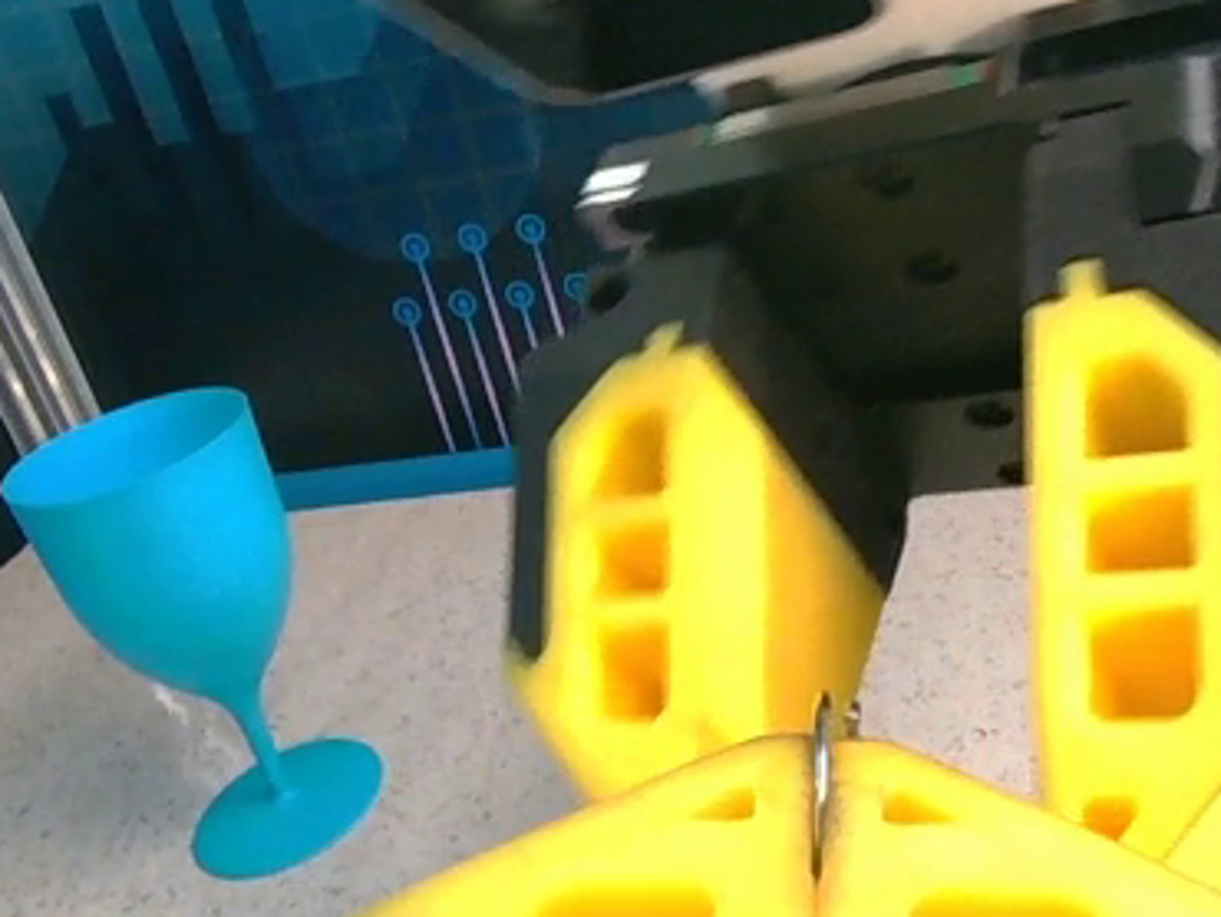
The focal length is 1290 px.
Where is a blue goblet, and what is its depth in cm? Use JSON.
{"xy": [153, 519], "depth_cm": 41.6}
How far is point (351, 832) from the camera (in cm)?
48.7
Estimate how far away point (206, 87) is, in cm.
72.5
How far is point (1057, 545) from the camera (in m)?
0.116
